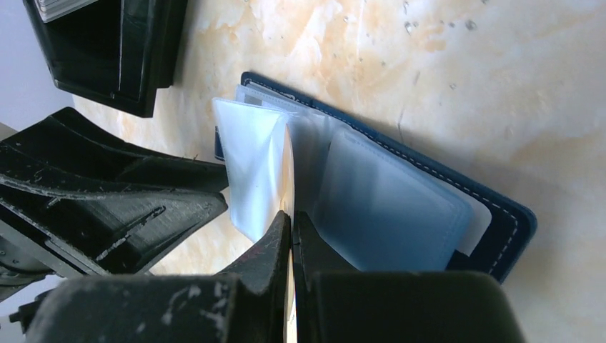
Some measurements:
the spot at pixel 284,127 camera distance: 14.9 cm
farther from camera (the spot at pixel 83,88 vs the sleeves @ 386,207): The spot at pixel 83,88
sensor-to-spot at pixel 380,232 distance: 12.6 cm
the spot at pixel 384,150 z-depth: 12.2 cm
